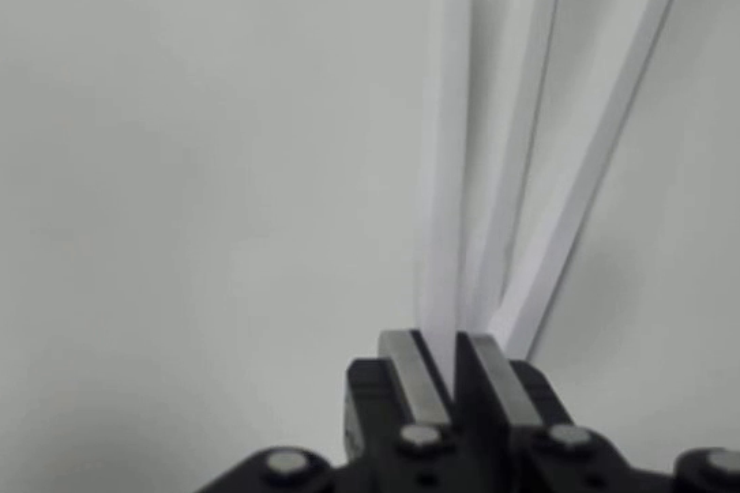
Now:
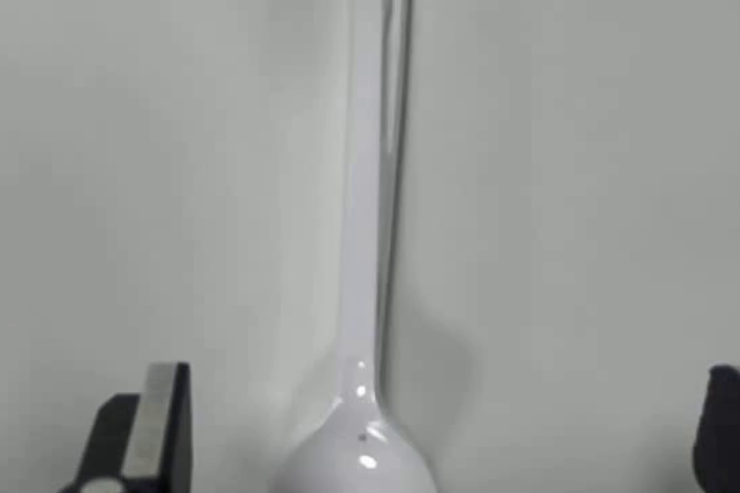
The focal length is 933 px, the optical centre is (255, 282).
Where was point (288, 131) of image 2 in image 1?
[398, 152]
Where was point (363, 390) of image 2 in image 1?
hidden
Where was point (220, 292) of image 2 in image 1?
[308, 304]
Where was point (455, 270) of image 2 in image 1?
[547, 307]
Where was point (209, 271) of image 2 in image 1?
[299, 283]
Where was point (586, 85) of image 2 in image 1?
[708, 135]
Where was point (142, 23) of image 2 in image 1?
[265, 30]
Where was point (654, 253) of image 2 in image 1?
out of view
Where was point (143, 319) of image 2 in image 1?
[228, 323]
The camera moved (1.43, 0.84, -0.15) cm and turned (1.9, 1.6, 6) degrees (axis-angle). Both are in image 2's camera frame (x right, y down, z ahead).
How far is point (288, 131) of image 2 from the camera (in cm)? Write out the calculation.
Same point in image 1: (398, 152)
Lens distortion: small
Corrected for the turn = (398, 152) rotated by (-1.9, -1.6, -6) degrees = (358, 171)
Shift in x = 358 - 288 = 70 px
Pixels from centre = 358 - 255 = 103 px
Depth = (focal length × move right - pixels from centre × move ahead) / shift = (933 × 1.43 - 103 × (-0.15)) / 70 = (1334.19 - (-15.45)) / 70 = 1349.64 / 70 = 19.3 cm
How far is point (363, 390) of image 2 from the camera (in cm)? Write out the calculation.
Same point in image 1: hidden, so can't triangulate
Depth ≈ 20.4 cm
